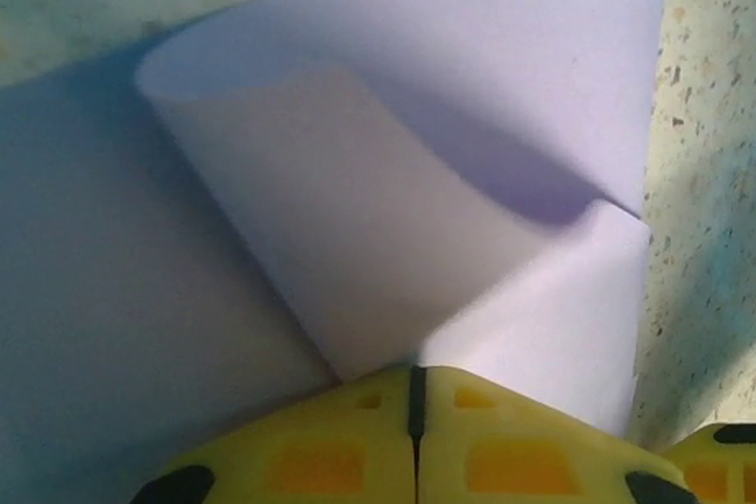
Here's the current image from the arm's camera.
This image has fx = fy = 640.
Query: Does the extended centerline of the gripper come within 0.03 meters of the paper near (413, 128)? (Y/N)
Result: N
